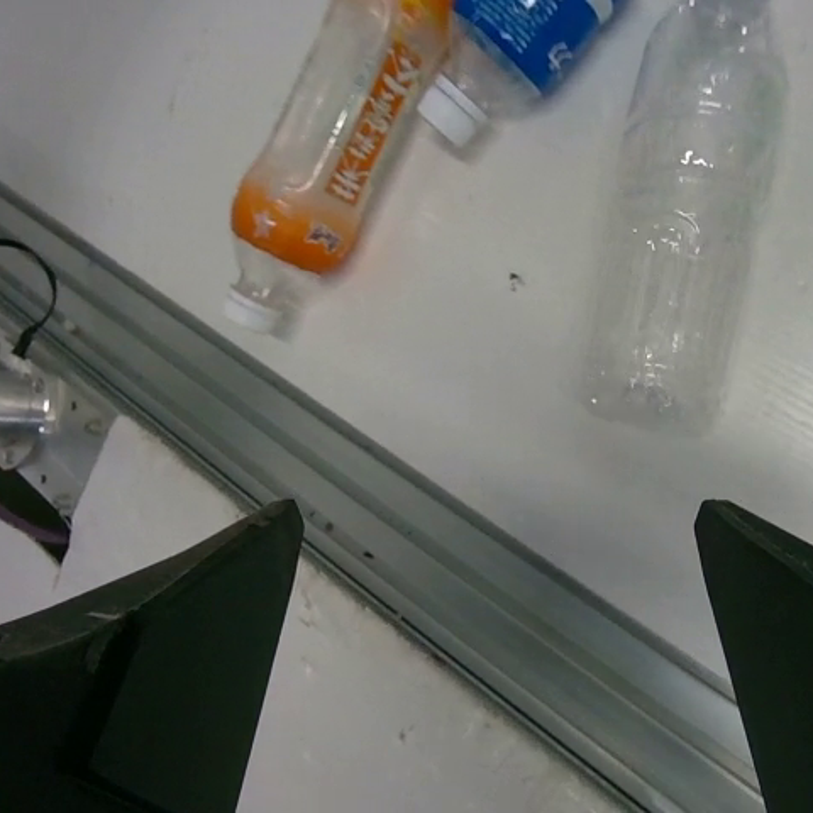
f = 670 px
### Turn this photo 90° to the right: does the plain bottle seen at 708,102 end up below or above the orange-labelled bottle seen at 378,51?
Below

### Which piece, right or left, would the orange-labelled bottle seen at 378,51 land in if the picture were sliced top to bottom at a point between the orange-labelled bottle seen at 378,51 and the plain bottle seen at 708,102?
Left

